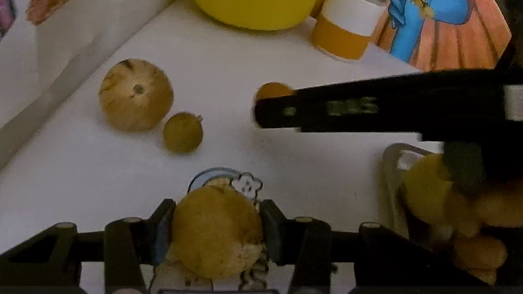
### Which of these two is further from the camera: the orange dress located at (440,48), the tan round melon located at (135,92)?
the orange dress

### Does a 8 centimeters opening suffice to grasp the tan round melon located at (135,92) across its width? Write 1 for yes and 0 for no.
1

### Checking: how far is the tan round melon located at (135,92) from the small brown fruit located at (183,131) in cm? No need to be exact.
about 4 centimeters

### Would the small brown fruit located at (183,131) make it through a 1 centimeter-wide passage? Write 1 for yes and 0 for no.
0

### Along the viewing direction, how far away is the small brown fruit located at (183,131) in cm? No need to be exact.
about 20 centimeters

